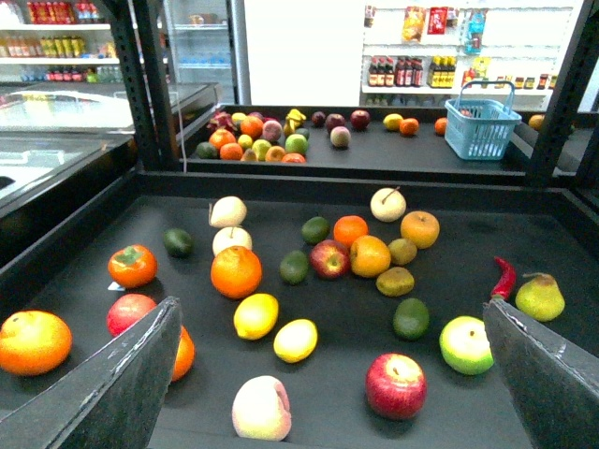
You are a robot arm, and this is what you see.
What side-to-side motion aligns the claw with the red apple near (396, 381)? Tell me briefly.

12.0cm right, approximately.

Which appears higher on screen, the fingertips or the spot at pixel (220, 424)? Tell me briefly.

The fingertips are higher in the image.

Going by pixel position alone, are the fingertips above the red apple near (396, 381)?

Yes.

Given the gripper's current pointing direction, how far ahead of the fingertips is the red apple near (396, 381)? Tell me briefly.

Approx. 25.1cm.

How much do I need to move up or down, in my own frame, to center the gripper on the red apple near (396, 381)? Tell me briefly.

Shift 35.3cm down to line up.

